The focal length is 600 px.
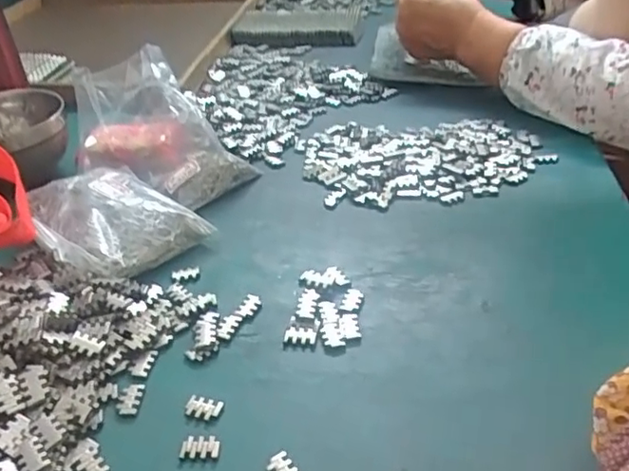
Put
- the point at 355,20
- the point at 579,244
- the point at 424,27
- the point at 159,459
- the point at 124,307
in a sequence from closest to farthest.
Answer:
1. the point at 159,459
2. the point at 124,307
3. the point at 579,244
4. the point at 424,27
5. the point at 355,20

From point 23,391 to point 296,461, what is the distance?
0.501 feet

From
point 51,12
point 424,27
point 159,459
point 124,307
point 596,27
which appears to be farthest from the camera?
point 51,12

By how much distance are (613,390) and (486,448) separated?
2.63 inches

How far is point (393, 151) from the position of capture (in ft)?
1.727

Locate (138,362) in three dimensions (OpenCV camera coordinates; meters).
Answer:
(-0.105, 0.076, 0.360)

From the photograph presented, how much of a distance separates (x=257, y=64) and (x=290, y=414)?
497 mm

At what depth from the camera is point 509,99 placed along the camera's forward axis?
58.7 centimetres

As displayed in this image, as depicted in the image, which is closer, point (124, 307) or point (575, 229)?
point (124, 307)

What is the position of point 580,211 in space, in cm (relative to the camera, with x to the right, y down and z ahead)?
(20.5, -1.9, 46.6)

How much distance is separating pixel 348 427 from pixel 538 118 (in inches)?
15.11

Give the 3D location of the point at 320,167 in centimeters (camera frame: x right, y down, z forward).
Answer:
(0.5, -6.0, 53.1)

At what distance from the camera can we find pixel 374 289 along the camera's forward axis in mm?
405

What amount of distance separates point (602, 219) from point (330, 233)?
206mm

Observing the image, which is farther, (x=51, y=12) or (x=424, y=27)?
(x=51, y=12)

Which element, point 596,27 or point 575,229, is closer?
point 575,229

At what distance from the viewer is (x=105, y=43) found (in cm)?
96.5

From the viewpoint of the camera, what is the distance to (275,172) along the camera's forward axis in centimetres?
53.6

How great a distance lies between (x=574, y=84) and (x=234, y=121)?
0.318 metres

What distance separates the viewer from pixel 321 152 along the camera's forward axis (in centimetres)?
55.4

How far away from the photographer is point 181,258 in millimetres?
441

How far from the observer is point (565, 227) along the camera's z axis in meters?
0.452

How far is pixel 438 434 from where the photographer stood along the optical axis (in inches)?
12.30
